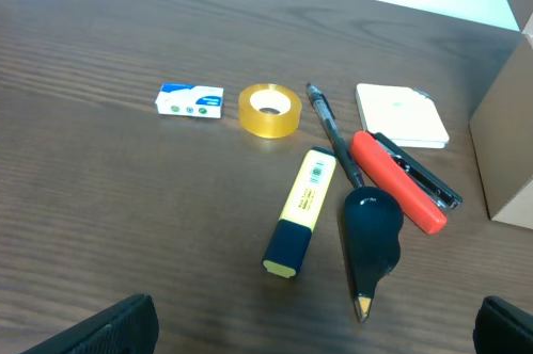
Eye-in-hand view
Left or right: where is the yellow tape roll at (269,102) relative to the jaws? left
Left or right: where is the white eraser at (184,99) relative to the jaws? left
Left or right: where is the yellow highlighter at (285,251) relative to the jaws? left
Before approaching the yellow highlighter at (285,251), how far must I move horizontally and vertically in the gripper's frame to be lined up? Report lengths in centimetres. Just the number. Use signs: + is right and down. [-1.7, 5.8]
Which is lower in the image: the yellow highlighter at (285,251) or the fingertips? The fingertips
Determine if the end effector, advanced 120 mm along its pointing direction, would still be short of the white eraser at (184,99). Yes
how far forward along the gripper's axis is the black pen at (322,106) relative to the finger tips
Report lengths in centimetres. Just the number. 26.1
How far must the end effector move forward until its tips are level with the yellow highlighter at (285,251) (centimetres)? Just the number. 11.0
